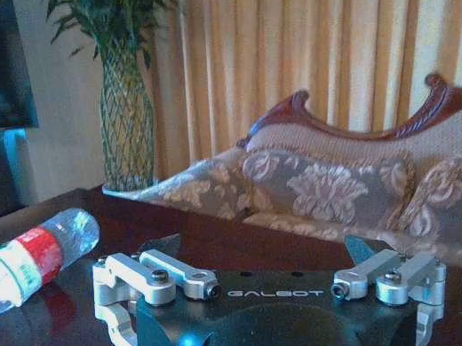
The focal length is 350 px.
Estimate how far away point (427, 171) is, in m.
1.368
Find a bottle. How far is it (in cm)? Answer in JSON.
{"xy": [3, 278], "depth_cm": 35.2}
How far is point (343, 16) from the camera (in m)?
1.975
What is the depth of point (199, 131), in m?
2.634
